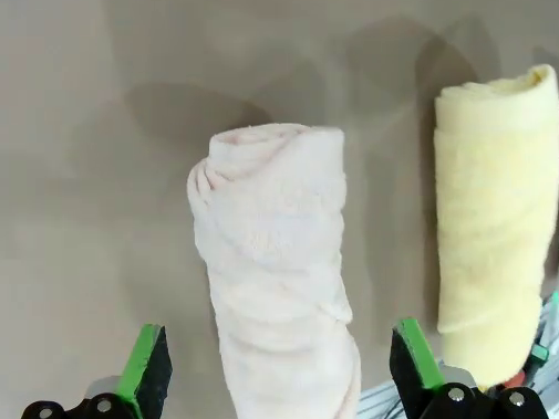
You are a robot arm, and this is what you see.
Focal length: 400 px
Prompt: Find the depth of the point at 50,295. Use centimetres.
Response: roughly 19.8 cm

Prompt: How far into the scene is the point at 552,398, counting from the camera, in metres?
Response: roughly 0.772 m

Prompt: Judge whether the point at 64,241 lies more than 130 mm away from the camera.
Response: yes

